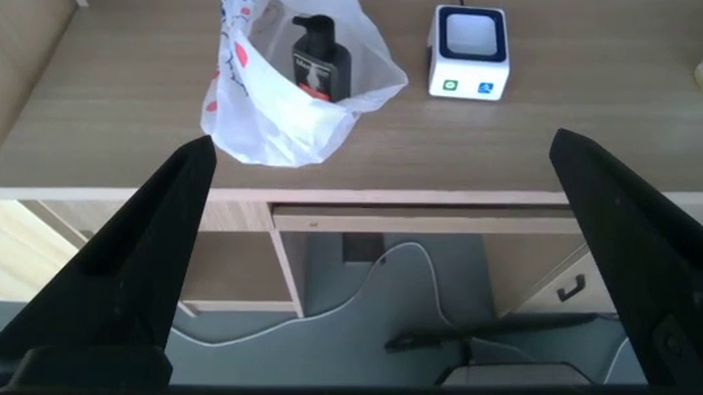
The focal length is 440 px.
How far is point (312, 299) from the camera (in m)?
1.158
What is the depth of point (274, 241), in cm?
71.6
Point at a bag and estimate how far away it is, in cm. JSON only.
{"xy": [278, 127], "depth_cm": 47.1}
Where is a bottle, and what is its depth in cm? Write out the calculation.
Location: (321, 57)
Endpoints: (294, 58), (350, 58)
Span in pixels = 350 - 294 = 56 px
Physical span ≈ 6.5 cm
Depth = focal length · physical span / span in pixels = 440 · 6.5 / 56 = 51.1 cm
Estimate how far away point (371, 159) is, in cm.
53.6
